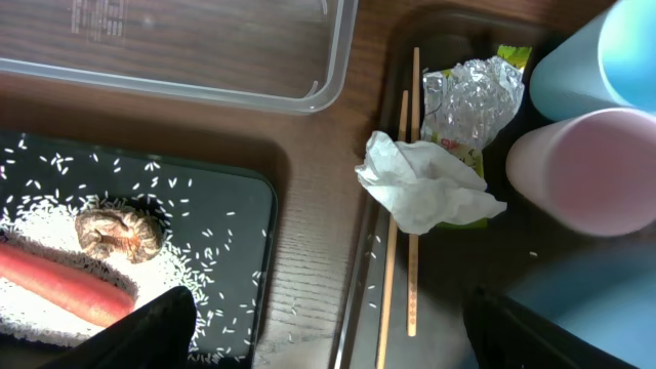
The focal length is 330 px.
[INFO] tool-frame up/down offset to the light blue cup at (596, 75): up: 4.5 centimeters
[INFO] the white napkin at (426, 188) distance to camera: 24.5 centimeters
[INFO] L/R offset from the jaws to the white napkin at (426, 188): right: 7.1 centimeters
[INFO] Euclidean distance to the pink cup at (581, 162) from fingertips: 18.9 centimeters
[INFO] the light blue cup at (596, 75) forward separation from the gripper tips along the tool axis: 13.3 centimeters
